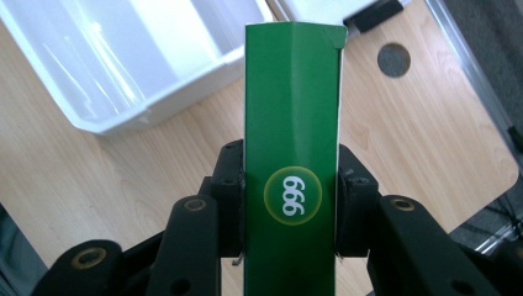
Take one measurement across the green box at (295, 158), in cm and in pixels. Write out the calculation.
Real span ≈ 2.8 cm
Opposite edges: (244, 158), (337, 159)
Span in the image = √((337 - 244)² + (159 - 158)²) = 93 px
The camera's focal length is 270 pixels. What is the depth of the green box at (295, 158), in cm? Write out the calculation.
Depth = focal length × real span / span in the image = 270 × 2.8 / 93 = 8.1 cm
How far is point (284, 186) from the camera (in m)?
0.081
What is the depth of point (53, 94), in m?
0.199
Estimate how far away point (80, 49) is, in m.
0.315
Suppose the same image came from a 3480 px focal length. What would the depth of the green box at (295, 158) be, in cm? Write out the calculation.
Depth = focal length × real span / span in the image = 3480 × 2.8 / 93 = 104.8 cm
